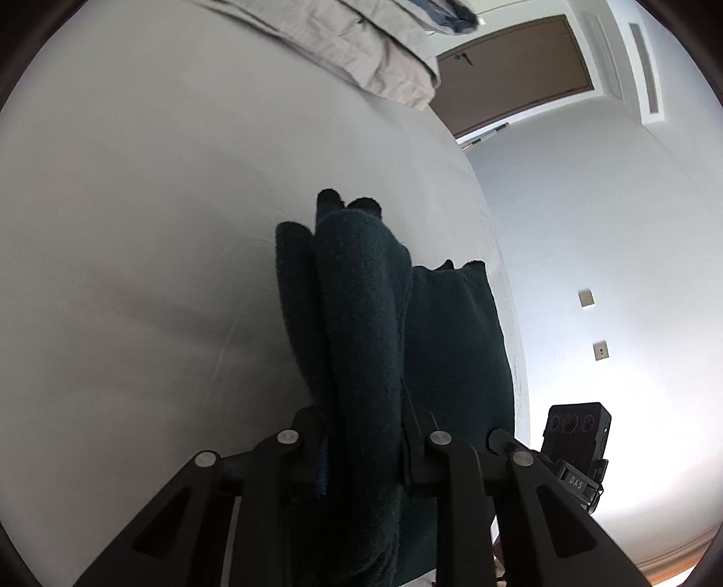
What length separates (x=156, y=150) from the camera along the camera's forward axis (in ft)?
0.412

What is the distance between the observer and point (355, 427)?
7.9 cm

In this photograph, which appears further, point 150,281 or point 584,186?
point 584,186

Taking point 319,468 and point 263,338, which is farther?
point 263,338

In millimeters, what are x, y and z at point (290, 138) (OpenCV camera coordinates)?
(-72, -177, 235)

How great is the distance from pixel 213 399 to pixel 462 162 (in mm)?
1218

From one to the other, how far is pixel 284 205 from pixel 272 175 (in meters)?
0.031

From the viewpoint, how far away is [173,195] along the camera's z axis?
13.5 centimetres

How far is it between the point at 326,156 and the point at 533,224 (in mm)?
2011

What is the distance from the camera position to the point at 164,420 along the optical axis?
0.350ft

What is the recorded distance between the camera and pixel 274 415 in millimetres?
159

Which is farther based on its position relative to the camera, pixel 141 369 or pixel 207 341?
pixel 207 341

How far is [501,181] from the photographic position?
200.6 cm

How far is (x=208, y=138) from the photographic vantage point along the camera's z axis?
16.1 cm

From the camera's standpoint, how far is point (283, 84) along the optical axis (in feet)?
0.809

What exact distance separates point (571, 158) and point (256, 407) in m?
2.744

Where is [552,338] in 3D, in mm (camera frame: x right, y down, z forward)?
(1176, 161, 1408)

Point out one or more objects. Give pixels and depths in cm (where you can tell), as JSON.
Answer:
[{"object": "white bed sheet", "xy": [136, 225], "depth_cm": 11.4}, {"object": "brown door", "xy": [511, 72]}, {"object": "dark green knitted sweater", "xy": [362, 324], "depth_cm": 8.6}]
